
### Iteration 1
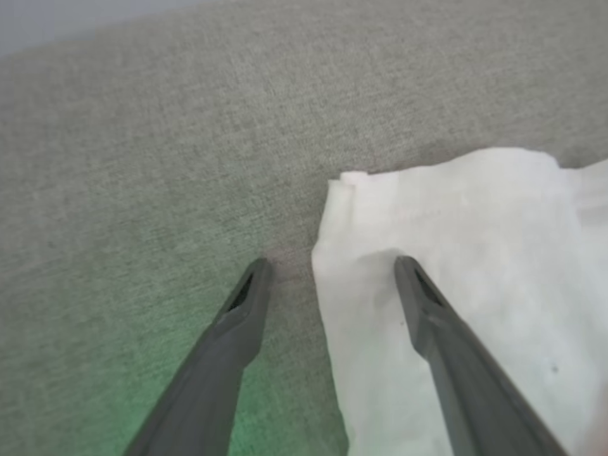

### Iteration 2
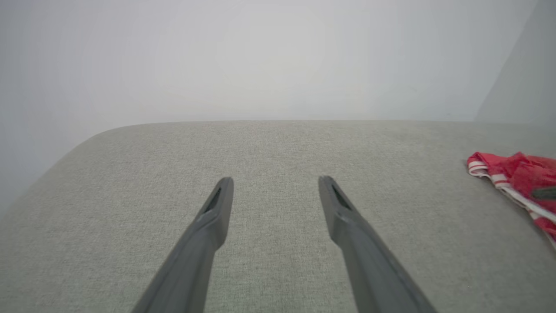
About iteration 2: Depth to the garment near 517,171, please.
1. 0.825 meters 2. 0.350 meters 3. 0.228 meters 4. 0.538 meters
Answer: 3
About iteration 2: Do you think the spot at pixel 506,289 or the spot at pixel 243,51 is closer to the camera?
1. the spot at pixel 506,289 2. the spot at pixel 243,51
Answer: 1
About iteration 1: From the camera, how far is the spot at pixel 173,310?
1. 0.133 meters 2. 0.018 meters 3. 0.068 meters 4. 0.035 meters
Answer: 1
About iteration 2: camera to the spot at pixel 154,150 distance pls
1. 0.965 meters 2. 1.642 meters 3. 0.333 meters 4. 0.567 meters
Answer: 3
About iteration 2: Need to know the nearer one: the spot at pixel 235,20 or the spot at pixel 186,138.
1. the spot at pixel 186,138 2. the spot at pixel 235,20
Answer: 1
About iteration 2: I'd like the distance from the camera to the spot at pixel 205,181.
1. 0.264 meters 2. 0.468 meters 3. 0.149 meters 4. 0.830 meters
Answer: 1
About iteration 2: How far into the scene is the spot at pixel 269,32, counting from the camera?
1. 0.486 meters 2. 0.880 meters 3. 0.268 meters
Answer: 1
